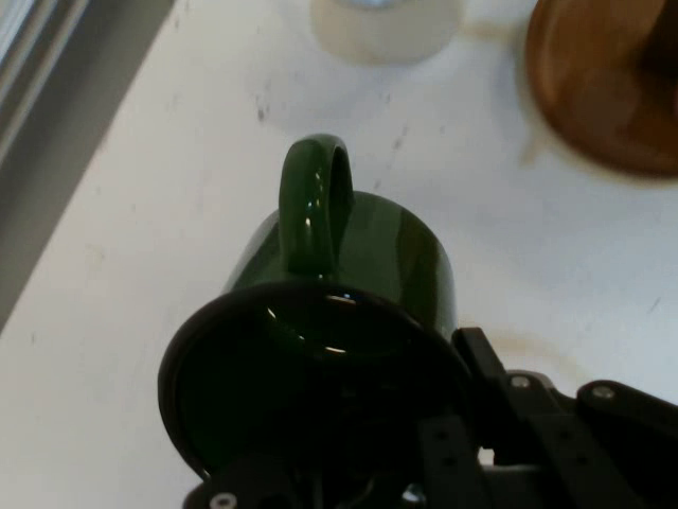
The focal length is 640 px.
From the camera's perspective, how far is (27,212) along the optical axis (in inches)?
18.46

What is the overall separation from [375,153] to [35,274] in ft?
0.842

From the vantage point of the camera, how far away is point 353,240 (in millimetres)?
165

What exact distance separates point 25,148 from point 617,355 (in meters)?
0.419

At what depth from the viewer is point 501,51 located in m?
0.397

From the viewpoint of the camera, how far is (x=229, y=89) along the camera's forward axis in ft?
1.456

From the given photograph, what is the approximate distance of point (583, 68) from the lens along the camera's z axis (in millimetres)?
362

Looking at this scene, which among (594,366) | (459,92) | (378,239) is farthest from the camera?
(459,92)

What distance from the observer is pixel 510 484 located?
105 millimetres

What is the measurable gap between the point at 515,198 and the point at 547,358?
0.094m

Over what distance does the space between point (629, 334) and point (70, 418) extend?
35.3 centimetres

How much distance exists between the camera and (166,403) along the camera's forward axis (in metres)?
0.163

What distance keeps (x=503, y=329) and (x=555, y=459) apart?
270 millimetres

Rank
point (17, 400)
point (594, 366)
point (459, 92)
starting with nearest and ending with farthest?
point (594, 366)
point (459, 92)
point (17, 400)

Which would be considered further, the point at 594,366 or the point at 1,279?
the point at 1,279

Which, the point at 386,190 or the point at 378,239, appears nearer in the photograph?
the point at 378,239

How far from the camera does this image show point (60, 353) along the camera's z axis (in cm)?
44.3

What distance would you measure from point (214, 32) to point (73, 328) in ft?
0.749

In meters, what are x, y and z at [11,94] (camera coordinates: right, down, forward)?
(-0.231, -0.112, 0.455)

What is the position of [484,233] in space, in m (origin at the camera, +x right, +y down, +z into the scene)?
(0.086, -0.012, 0.379)

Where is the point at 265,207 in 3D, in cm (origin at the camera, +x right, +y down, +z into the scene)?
(-4.9, -3.1, 42.1)

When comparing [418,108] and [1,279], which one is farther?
[1,279]

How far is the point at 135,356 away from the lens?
0.427 metres
